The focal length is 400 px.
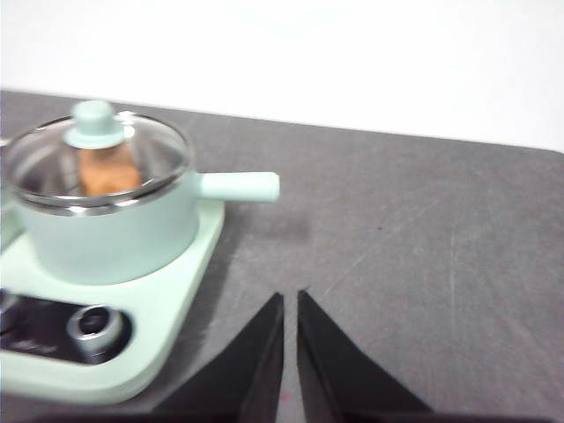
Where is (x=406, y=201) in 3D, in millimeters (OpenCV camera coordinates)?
(171, -13, 580)

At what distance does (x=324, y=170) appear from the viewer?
2.073 feet

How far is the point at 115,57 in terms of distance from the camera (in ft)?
2.431

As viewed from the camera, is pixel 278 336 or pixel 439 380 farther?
pixel 439 380

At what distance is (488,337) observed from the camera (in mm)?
401

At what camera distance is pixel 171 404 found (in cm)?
6.9

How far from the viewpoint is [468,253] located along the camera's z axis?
49.8 centimetres

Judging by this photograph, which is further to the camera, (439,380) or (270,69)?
(270,69)

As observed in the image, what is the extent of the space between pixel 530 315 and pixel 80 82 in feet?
2.729

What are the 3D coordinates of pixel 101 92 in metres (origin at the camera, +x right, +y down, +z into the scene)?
(-0.366, -0.231, 0.781)

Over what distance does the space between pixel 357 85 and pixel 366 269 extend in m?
0.390

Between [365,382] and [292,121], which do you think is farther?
[292,121]

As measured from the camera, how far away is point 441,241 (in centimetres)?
51.3

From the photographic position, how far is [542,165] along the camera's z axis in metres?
0.692

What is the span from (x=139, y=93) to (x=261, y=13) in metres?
0.284

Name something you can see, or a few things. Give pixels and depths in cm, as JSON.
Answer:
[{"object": "potato", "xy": [109, 173], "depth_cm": 35.5}]

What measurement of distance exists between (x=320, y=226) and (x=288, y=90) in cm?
33.0

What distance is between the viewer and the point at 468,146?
28.68 inches
